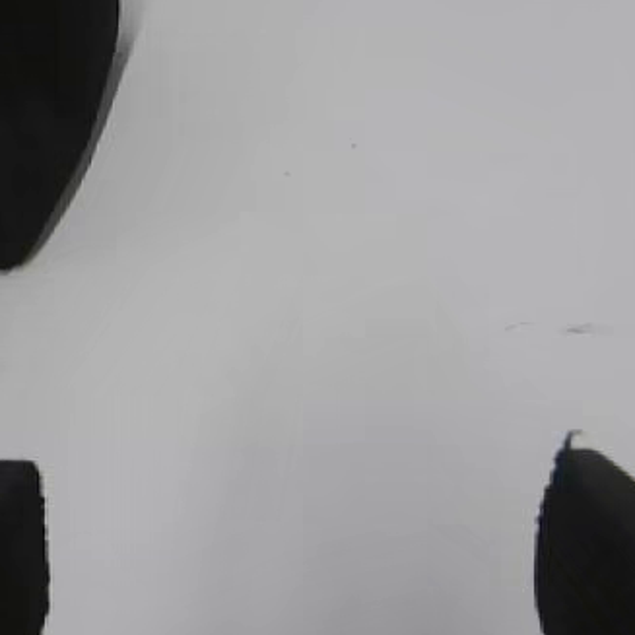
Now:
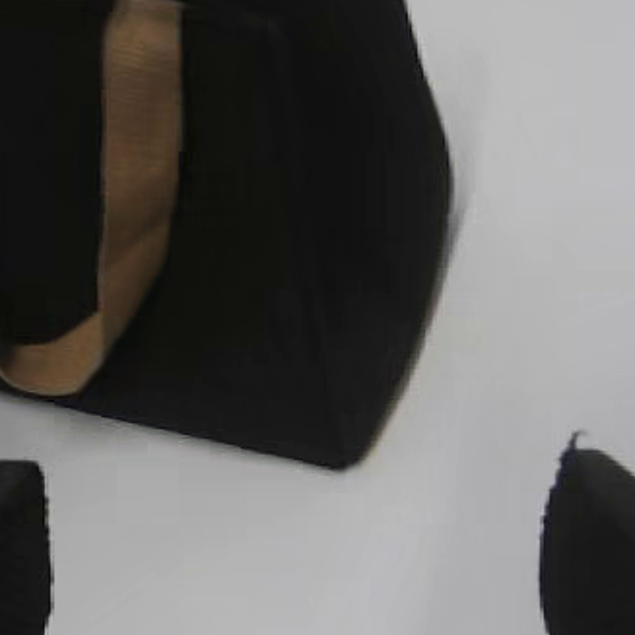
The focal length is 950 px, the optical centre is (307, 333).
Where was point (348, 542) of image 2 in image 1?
[8, 340]
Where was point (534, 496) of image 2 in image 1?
[193, 293]
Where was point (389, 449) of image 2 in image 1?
[52, 256]
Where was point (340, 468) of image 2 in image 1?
[2, 270]
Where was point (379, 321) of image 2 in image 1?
[40, 119]
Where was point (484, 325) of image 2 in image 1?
[149, 147]
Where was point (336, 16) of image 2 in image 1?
out of view
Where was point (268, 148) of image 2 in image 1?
out of view
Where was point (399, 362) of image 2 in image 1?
[62, 170]
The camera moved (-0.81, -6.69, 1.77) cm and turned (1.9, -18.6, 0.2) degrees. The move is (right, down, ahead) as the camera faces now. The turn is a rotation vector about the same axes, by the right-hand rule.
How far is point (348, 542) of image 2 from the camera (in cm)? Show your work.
Same point in image 1: (8, 340)
Lens distortion: small
Corrected for the turn = (8, 340) rotated by (-1.9, 18.6, -0.2) degrees = (326, 371)
Shift in y = 371 - 542 = -171 px
Pixels from centre = 371 - 333 = 38 px
Depth = (focal length × move down - pixels from centre × move ahead) / shift = (950 × (-6.69) - 38 × 1.77) / (-171) = (-6355.5 - 67.26) / (-171) = -6422.76 / (-171) = 37.6 cm
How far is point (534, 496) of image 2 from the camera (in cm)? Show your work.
Same point in image 1: (193, 293)
Lens distortion: small
Corrected for the turn = (193, 293) rotated by (-1.9, 18.6, -0.2) degrees = (505, 324)
Shift in y = 324 - 496 = -172 px
Pixels from centre = 324 - 333 = -9 px
Depth = (focal length × move down - pixels from centre × move ahead) / shift = (950 × (-6.69) - (-9) × 1.77) / (-172) = (-6355.5 - (-15.93)) / (-172) = -6339.57 / (-172) = 36.9 cm
